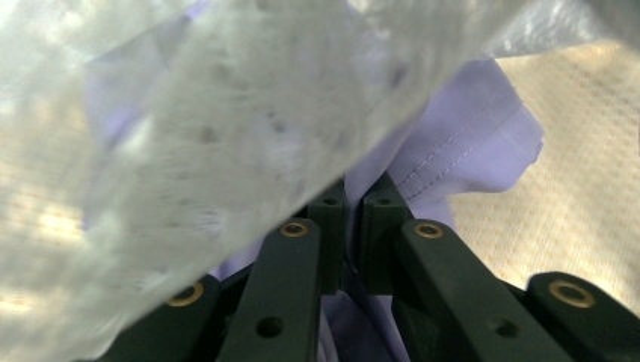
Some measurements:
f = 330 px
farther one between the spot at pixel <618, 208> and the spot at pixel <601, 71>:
the spot at pixel <601, 71>
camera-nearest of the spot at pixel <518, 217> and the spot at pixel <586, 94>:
the spot at pixel <518, 217>
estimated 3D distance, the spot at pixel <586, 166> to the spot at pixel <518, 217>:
4.8 cm
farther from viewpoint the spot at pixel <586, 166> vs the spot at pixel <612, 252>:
the spot at pixel <586, 166>
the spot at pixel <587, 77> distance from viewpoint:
18.9 cm
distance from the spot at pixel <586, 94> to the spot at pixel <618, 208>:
7.1 cm
